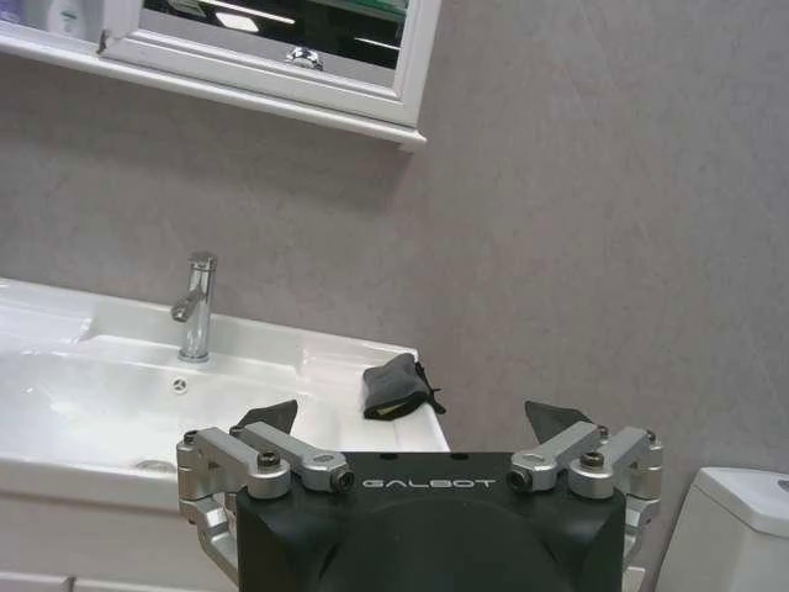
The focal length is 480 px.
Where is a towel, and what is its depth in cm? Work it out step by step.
Pixel: (397, 389)
Edges: (362, 391), (428, 382)
Size in the image = sqrt((428 - 362)^2 + (391 - 382)^2) = 67 px
True size ≈ 10.9 cm
Depth = focal length * true size / size in the image = 480 * 10.9 / 67 = 78.1 cm
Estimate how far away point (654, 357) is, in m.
0.982
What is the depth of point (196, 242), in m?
0.861
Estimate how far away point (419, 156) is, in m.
0.863
